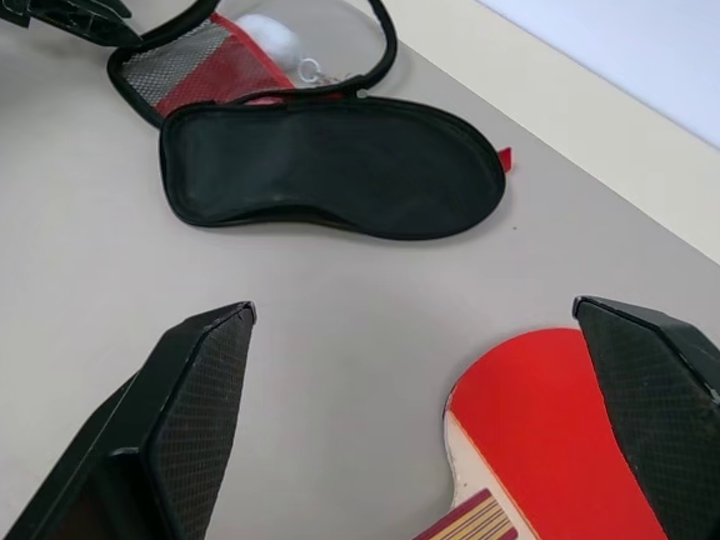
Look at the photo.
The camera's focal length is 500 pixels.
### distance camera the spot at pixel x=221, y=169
334 mm

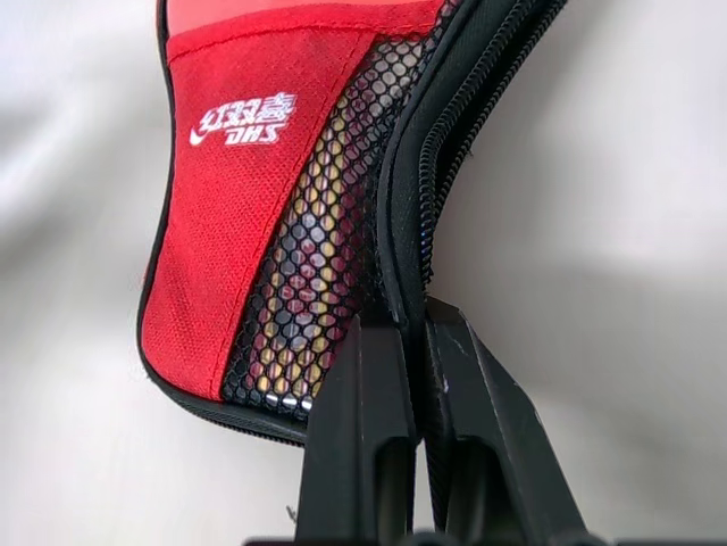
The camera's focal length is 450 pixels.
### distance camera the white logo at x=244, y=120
122 mm

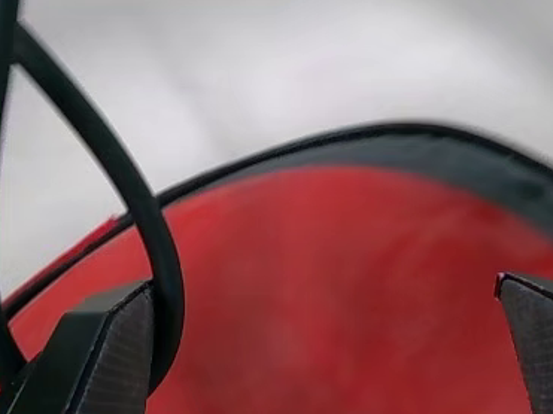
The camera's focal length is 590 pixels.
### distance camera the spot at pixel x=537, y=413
90 mm

